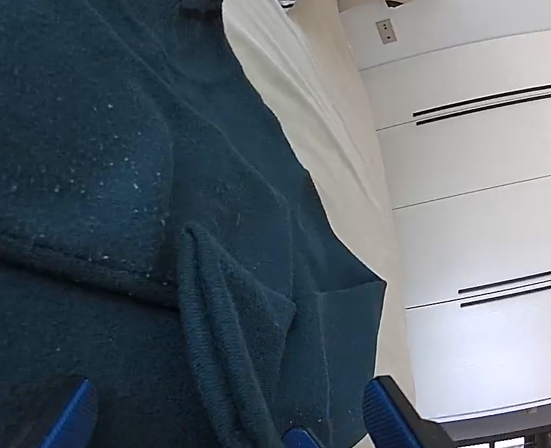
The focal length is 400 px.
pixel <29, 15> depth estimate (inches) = 4.4
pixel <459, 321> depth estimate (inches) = 60.1
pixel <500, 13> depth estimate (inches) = 69.4
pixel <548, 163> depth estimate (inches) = 61.8
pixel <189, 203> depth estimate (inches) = 7.1
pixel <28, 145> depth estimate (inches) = 4.3
